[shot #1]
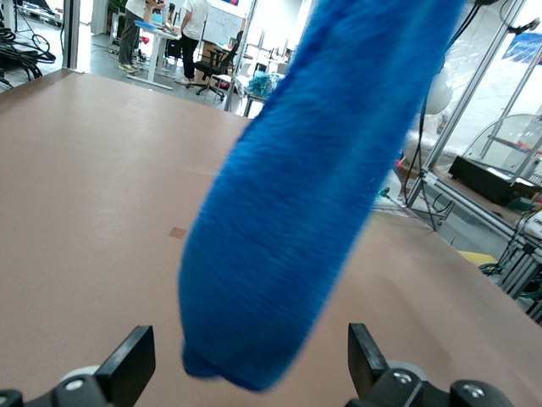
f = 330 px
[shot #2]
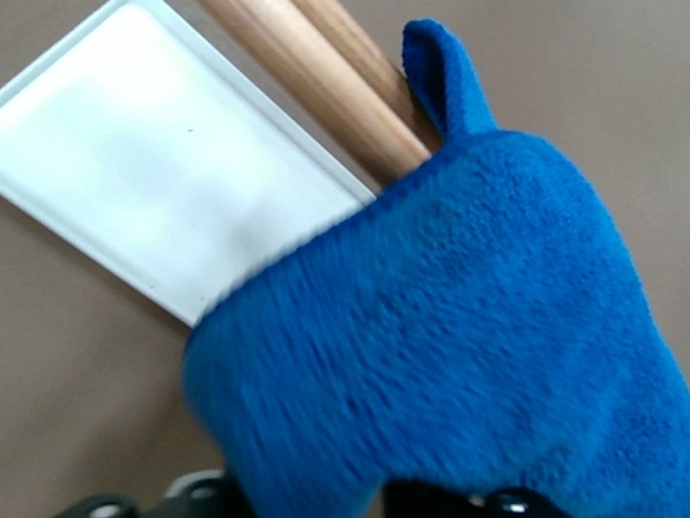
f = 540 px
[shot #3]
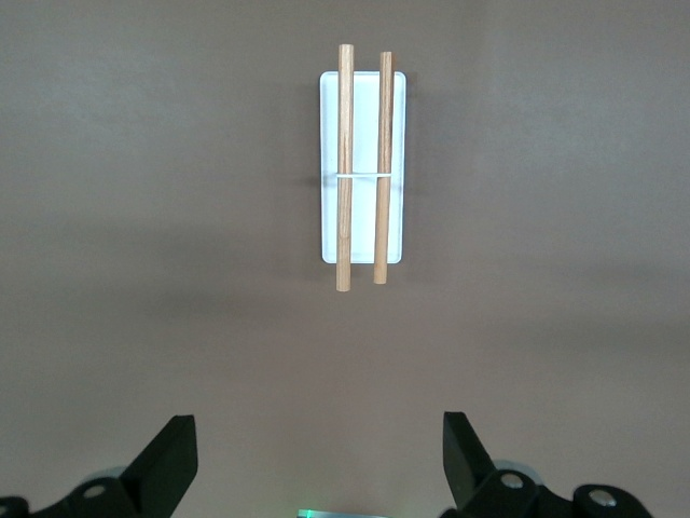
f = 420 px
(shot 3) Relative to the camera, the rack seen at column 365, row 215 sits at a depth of 51 cm.
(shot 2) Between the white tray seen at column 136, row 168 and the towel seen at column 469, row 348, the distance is 17 cm.
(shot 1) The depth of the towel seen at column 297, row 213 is 12 cm.
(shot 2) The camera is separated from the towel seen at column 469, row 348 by 10 cm.
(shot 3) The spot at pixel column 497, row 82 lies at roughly 51 cm from the camera.
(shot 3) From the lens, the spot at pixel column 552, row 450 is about 62 cm away.
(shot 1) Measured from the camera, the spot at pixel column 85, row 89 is 114 cm away.
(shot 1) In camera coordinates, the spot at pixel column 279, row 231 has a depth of 12 cm.
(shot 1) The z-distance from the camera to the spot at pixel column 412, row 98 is 12 cm.
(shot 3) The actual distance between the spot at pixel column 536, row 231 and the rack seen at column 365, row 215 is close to 23 cm.
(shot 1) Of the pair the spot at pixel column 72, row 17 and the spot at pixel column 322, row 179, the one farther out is the spot at pixel column 72, row 17.
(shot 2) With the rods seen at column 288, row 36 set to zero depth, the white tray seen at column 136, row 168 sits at 11 cm.
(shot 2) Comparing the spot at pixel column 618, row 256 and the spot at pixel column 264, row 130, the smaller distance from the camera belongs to the spot at pixel column 618, row 256.
